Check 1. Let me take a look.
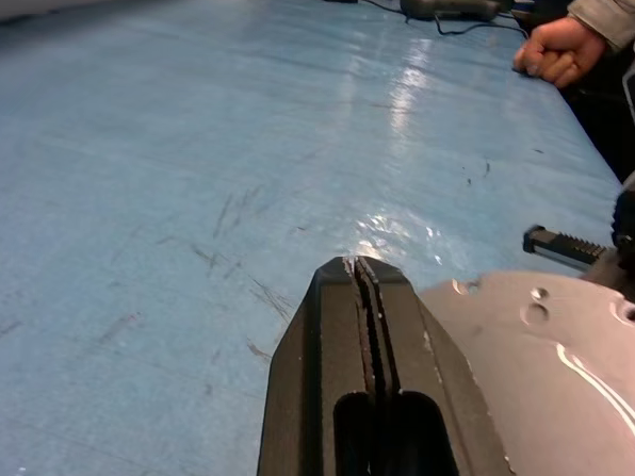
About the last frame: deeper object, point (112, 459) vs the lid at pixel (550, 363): Point (112, 459)
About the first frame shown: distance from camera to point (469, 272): 23.6 cm
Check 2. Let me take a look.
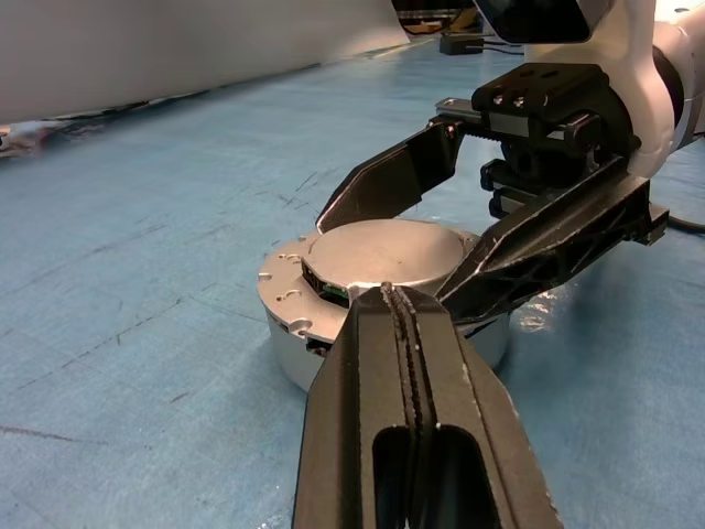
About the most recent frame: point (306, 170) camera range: 36.3 cm
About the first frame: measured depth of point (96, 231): 22.4 cm
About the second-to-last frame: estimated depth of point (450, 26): 73.3 cm
